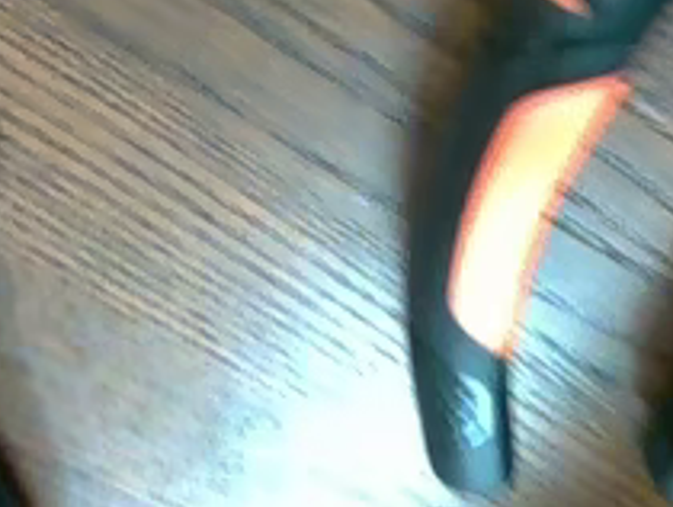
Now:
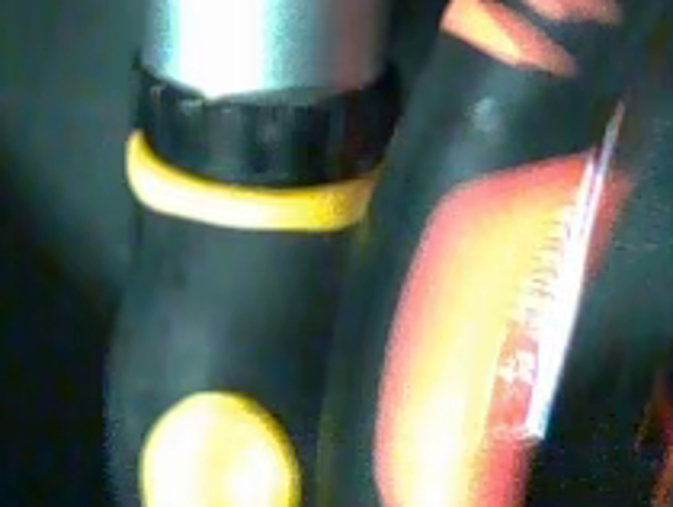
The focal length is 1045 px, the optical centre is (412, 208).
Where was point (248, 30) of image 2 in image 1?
out of view
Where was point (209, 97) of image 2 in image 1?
out of view
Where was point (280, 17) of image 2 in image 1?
out of view
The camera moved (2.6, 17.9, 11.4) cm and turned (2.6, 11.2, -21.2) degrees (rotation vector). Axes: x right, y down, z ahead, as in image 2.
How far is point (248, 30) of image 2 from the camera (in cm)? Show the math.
Same point in image 1: out of view, so can't triangulate
Estimated depth ≈ 8.9 cm
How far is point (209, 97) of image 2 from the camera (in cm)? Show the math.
Same point in image 1: out of view, so can't triangulate
Estimated depth ≈ 9.1 cm
